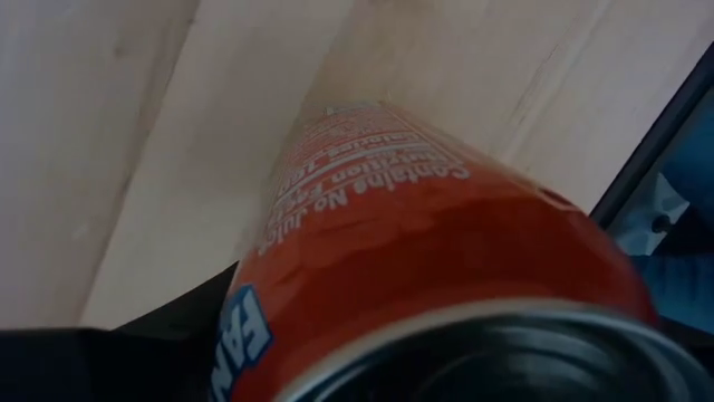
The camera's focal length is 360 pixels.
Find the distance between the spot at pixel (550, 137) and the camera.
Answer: 17.2cm
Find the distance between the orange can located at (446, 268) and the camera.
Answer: 4.7cm
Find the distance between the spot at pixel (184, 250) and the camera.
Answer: 15.6cm
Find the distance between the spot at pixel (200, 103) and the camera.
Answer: 13.7cm
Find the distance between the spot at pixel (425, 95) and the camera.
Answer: 15.3cm
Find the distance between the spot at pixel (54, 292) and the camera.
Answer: 15.1cm
